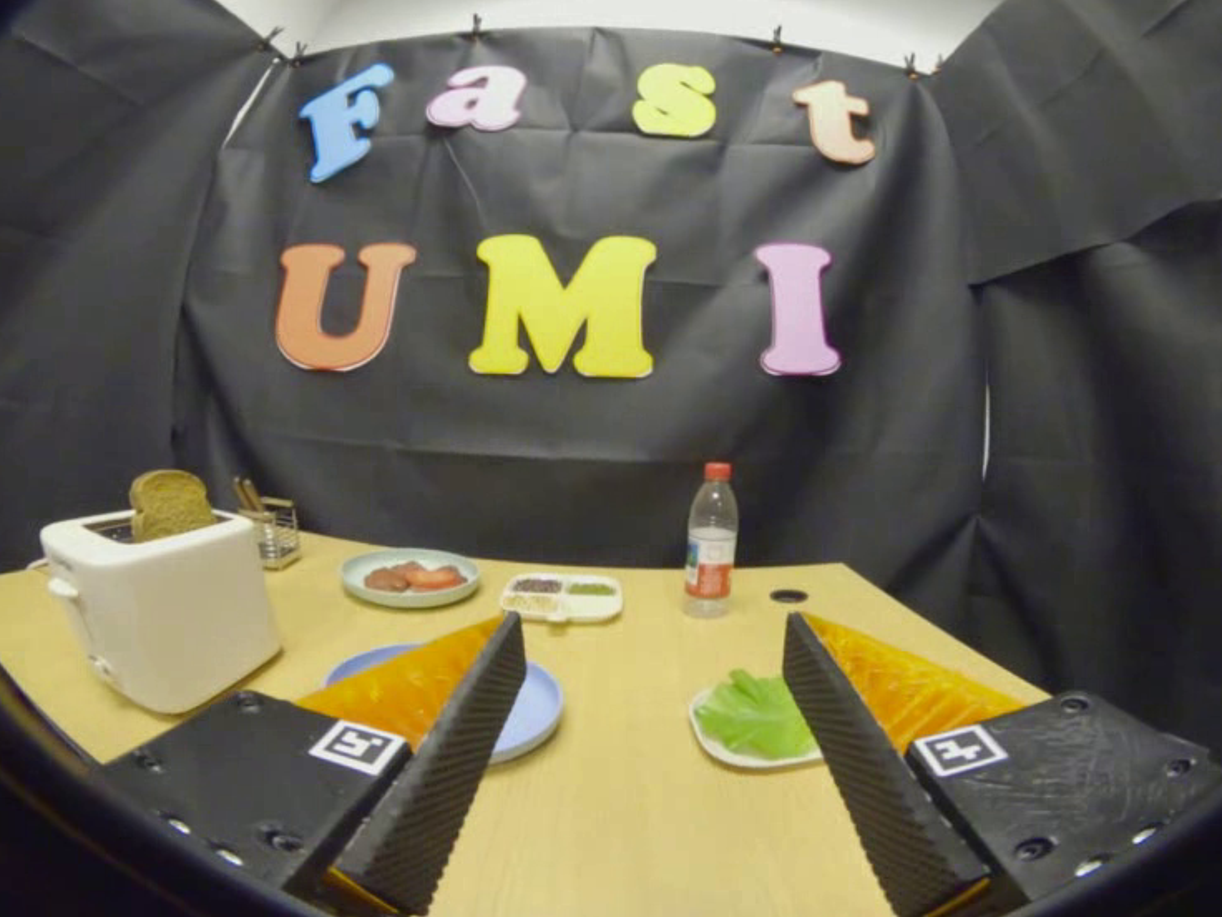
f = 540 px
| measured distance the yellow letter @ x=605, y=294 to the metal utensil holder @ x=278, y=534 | 78 centimetres |
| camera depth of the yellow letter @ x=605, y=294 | 105 centimetres |
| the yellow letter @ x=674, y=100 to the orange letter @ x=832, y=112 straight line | 39 centimetres |
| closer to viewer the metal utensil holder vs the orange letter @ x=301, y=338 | The metal utensil holder |
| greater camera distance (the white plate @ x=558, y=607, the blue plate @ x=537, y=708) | The white plate |
